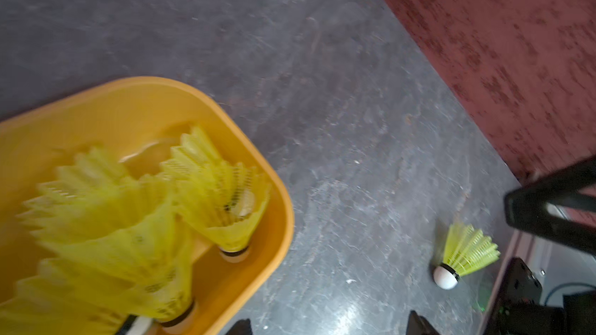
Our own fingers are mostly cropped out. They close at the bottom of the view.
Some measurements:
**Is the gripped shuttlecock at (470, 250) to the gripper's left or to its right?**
right

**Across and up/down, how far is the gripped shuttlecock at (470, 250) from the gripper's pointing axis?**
17.6 centimeters to the right and 10.3 centimeters down

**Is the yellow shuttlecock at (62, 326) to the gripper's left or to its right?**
left

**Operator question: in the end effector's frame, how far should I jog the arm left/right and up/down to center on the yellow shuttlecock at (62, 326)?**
16.2 centimeters to the left and 4.3 centimeters down

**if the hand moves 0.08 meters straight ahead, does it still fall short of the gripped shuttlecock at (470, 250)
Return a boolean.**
true

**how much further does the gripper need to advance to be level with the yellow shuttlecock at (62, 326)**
around 3.2 centimeters

